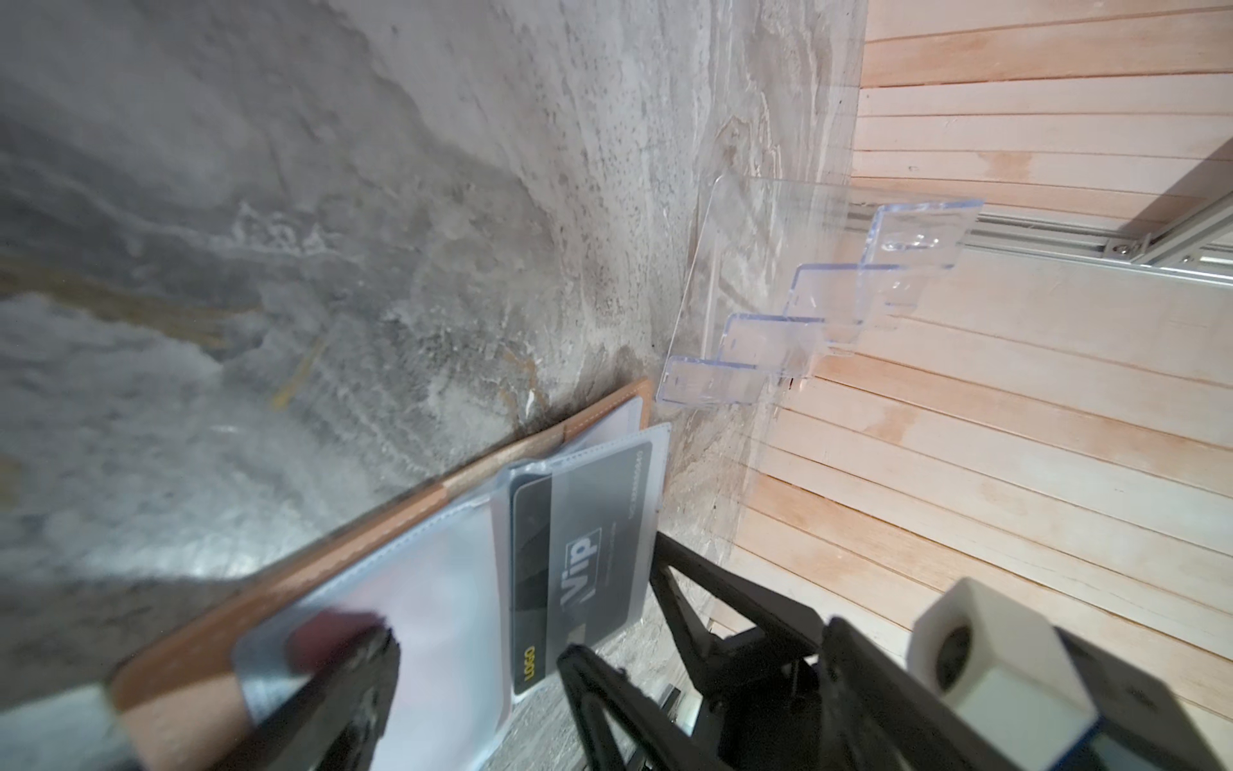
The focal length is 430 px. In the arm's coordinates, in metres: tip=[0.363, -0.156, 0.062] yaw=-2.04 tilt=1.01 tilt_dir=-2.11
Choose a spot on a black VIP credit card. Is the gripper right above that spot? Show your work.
Black VIP credit card: pixel (571, 590)
Going straight down, the gripper lands at: (467, 550)
Gap right in the picture: about 0.027 m
Gap up in the picture: about -0.037 m
Picture right, in the arm's axes = (cos(yaw), sin(yaw)) = (cos(-2.04), sin(-2.04)) = (-0.452, -0.892)
Picture up, in the arm's axes = (-sin(yaw), cos(yaw)) = (0.892, -0.452)
Move = gap right * picture right + gap up * picture up = 0.027 * (-0.452, -0.892) + (-0.037) * (0.892, -0.452) = (-0.045, -0.007) m
Goal = tip + move = (0.363, -0.156) + (-0.045, -0.007) = (0.318, -0.163) m
Distance to move = sqrt((-0.045)^2 + (-0.007)^2) = 0.046 m
Lined up (within 0.02 m)? 0.046 >= 0.02, so no
